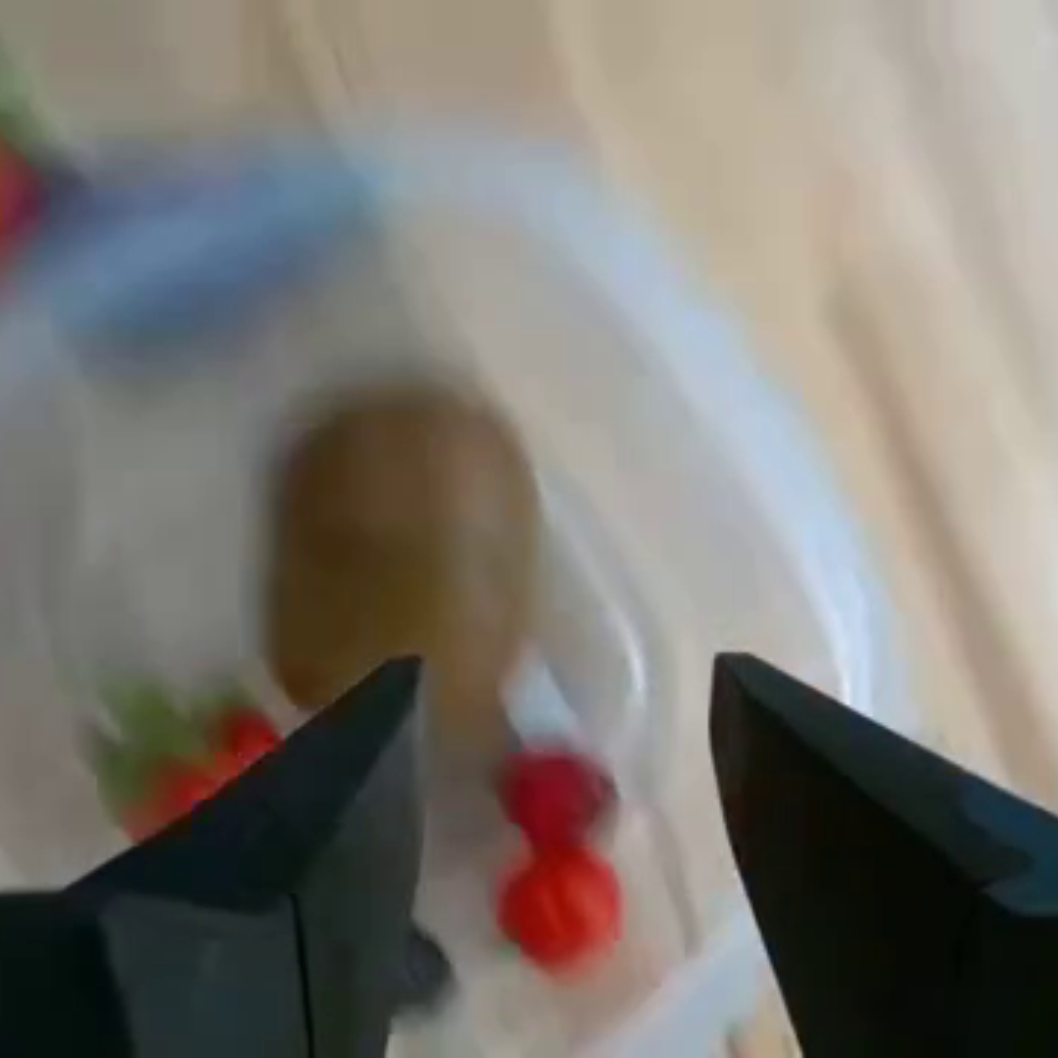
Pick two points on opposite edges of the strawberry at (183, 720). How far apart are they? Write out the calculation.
Real size ~ 3.3 cm
Edge pixels: (98, 785), (234, 683)
Size in pixels = sqrt((234 - 98)**2 + (785 - 683)**2) = 170 px
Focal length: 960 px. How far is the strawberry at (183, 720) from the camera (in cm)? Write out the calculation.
Distance from the camera = focal length * real size / size in pixels = 960 * 3.3 / 170 = 18.6 cm
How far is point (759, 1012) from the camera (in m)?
0.213
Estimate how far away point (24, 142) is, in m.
0.202
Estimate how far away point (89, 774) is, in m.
0.190
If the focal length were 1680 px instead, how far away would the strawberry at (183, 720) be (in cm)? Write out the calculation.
Distance from the camera = focal length * real size / size in pixels = 1680 * 3.3 / 170 = 32.6 cm
